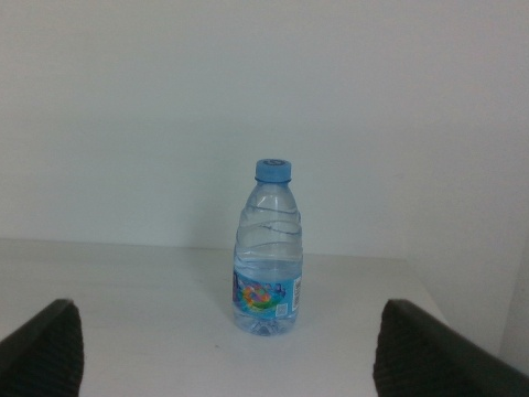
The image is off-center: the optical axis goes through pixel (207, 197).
> Could you estimate the x, y, z coordinates of the bottle relative to the camera? I'd like them in millimetres, and the axes are x right, y up, z forward.
57, -31, 455
